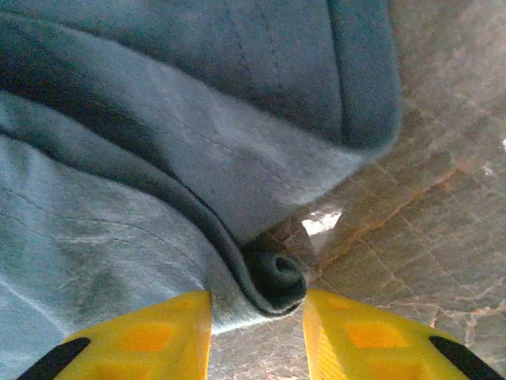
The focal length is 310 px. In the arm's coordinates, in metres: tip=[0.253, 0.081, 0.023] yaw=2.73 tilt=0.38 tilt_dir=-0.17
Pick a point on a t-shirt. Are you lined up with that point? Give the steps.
T-shirt: at (118, 197)
Spot straight below the gripper: (257, 303)
Error right in the image ≈ -0.042 m
Error up in the image ≈ 0.030 m
Image right, in the arm's axes = (cos(yaw), sin(yaw)) = (cos(2.73), sin(2.73)) = (-0.916, 0.400)
Image up, in the arm's axes = (-sin(yaw), cos(yaw)) = (-0.400, -0.916)
Move = error right × image right + error up × image up = -0.042 × (-0.916, 0.400) + 0.030 × (-0.400, -0.916) = (0.026, -0.044) m
Goal = tip + move = (0.253, 0.081) + (0.026, -0.044) = (0.279, 0.037) m
Distance to move = √(0.026² + (-0.044)²) = 0.051 m
Lined up (within 0.02 m)? 0.051 ≥ 0.02, so no
